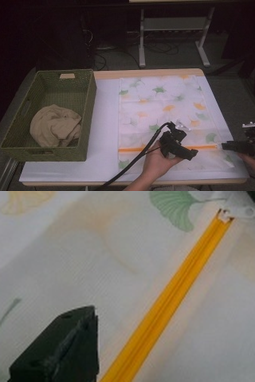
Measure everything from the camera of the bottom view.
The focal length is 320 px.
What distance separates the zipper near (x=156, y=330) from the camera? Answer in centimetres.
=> Close to 15.7 cm.
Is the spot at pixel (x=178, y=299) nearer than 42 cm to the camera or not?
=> Yes
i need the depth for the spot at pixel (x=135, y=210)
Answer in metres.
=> Somewhere near 0.197 m.
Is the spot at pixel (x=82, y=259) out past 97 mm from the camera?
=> Yes
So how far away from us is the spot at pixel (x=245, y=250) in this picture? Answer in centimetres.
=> 19.2 cm or so.
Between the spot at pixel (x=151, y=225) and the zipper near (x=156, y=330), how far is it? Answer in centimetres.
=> Looks like 6.8 cm.
